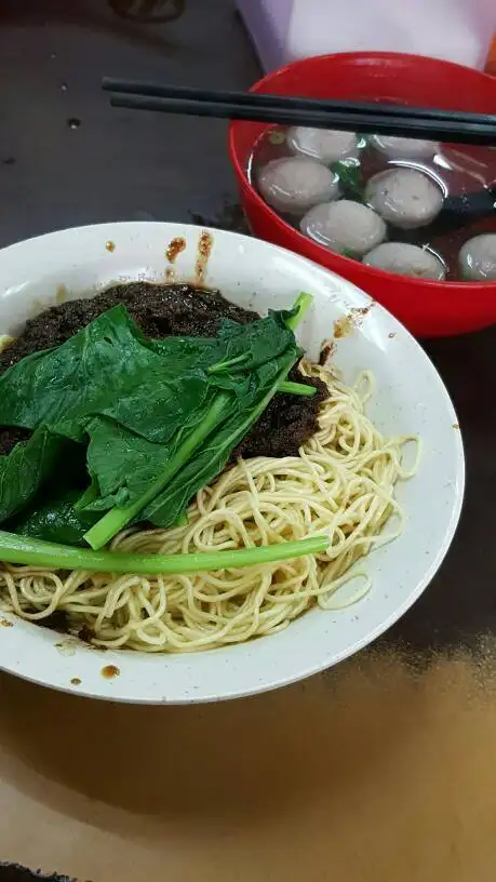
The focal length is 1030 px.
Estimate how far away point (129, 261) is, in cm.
52.7
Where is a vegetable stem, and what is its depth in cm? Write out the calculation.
Location: (169, 471)
Endpoints: (92, 547), (230, 397)
Span in pixels = √((230 − 92)² + (547 − 397)²) = 204 px
Actual span ≈ 8.4 cm
Depth = focal length × actual span ÷ span in pixels = 1030 × 8.4 ÷ 204 = 42.4 cm
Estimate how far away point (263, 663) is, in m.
0.41
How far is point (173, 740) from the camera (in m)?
0.46
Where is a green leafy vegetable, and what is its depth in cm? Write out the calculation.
Location: (210, 456)
Endpoints: (153, 523), (294, 357)
Span in pixels = √((294 − 153)² + (523 − 357)²) = 218 px
Actual span ≈ 9.4 cm
Depth = focal length × actual span ÷ span in pixels = 1030 × 9.4 ÷ 218 = 44.4 cm
